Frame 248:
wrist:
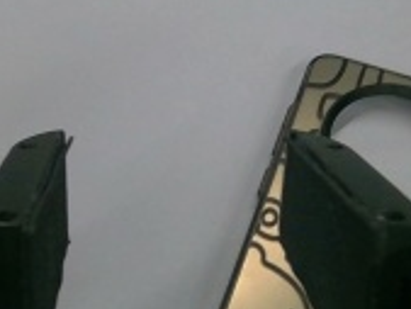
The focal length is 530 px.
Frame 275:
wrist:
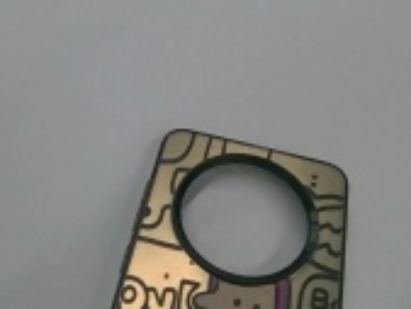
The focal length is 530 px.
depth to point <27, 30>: 27 centimeters
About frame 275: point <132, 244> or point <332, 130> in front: Point <132, 244>
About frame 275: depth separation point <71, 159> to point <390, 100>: 4 centimeters
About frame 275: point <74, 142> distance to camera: 23 centimeters
